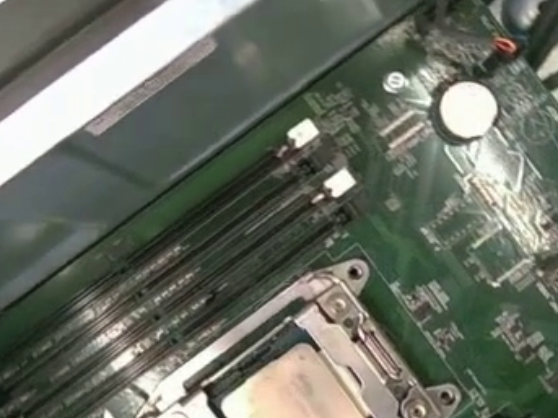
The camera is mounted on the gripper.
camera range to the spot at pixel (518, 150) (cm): 23.5
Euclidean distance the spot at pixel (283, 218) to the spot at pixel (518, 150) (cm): 8.9
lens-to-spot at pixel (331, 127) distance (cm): 23.3
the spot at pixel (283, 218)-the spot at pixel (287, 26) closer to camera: spot at pixel (287, 26)
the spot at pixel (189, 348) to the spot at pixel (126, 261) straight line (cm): 3.8
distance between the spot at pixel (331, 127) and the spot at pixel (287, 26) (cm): 8.6
